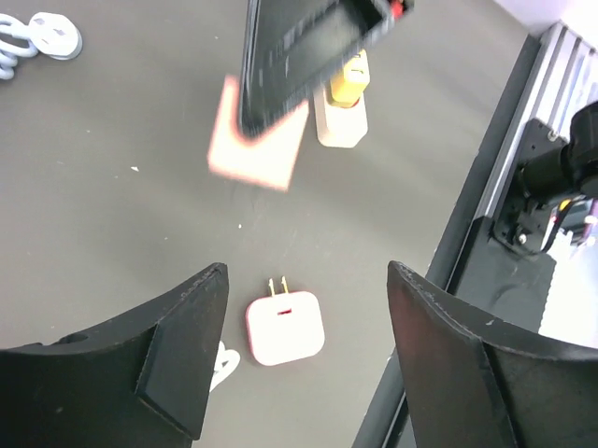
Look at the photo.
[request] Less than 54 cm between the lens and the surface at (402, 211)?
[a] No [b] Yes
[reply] [b] Yes
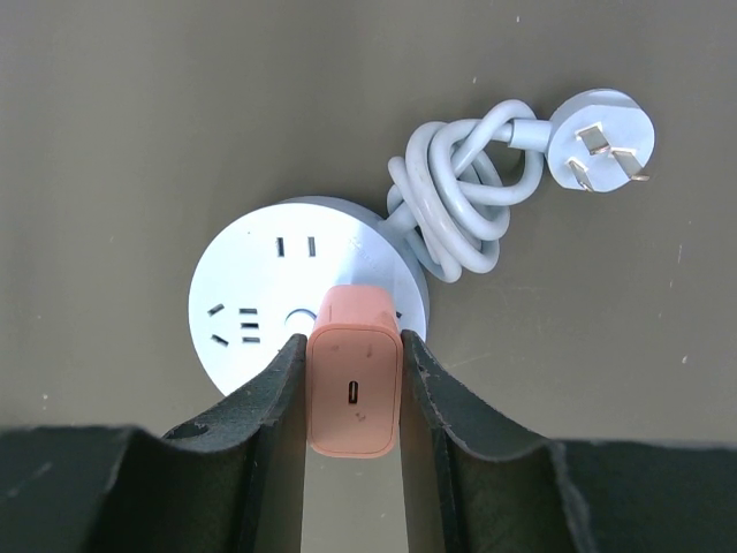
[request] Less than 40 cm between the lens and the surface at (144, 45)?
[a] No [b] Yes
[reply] [b] Yes
